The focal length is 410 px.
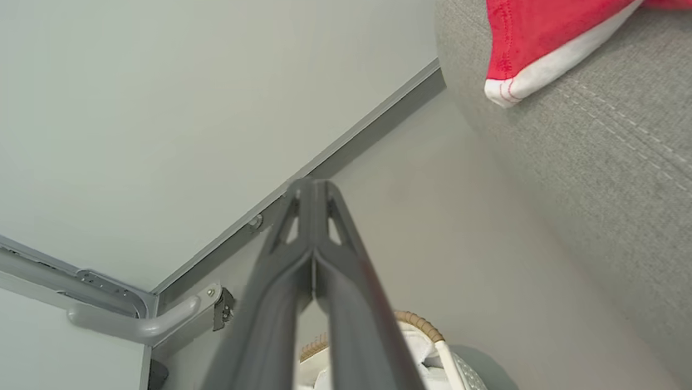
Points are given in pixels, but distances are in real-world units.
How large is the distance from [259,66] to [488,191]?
0.391 meters

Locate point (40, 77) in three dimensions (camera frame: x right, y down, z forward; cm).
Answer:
(-45.2, -17.1, 53.7)

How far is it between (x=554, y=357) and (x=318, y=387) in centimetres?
25.5

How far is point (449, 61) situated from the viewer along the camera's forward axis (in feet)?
1.157

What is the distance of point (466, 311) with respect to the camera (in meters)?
0.542

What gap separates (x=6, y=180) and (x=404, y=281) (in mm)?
682

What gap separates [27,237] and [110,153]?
0.265m

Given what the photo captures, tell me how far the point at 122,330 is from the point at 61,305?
0.394 feet

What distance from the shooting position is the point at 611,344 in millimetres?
439

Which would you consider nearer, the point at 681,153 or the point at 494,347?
the point at 681,153

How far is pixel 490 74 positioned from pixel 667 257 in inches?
5.32

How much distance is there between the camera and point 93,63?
547 millimetres

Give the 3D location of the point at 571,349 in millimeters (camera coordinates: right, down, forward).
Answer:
(231, 158, 456)

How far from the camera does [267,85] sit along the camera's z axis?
25.48 inches

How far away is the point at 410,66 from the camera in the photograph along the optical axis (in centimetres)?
69.6

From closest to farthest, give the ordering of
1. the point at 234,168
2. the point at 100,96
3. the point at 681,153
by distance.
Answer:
the point at 681,153, the point at 100,96, the point at 234,168

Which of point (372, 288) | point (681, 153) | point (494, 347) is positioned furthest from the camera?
point (494, 347)

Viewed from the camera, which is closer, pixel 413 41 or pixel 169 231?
pixel 413 41

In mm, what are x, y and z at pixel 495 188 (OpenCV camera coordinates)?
(209, -11, 601)

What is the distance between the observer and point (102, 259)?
800 mm

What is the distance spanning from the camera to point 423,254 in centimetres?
62.1

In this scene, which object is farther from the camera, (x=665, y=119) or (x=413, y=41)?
(x=413, y=41)

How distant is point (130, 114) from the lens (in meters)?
0.615
